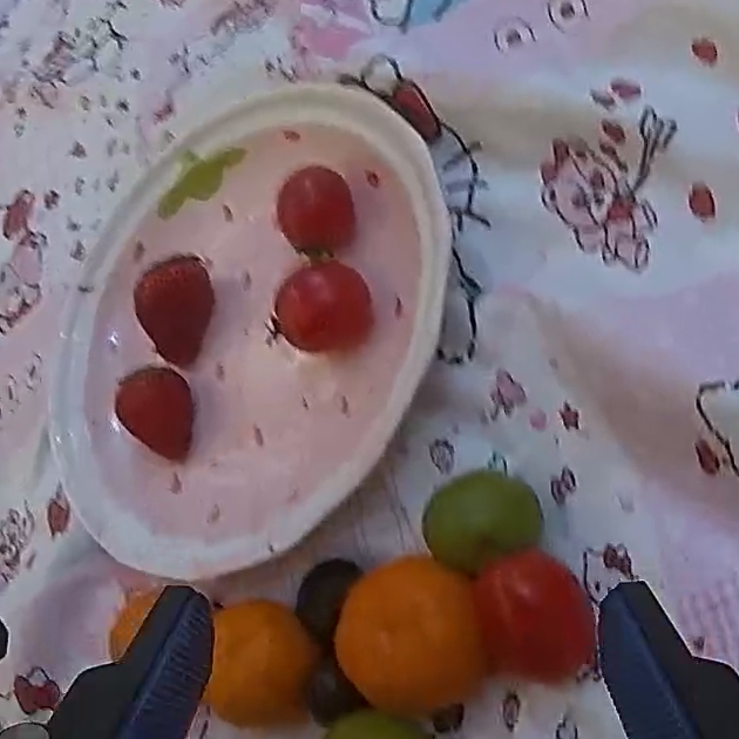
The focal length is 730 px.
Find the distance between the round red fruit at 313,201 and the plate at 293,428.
~3 inches
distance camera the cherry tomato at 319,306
~10 inches
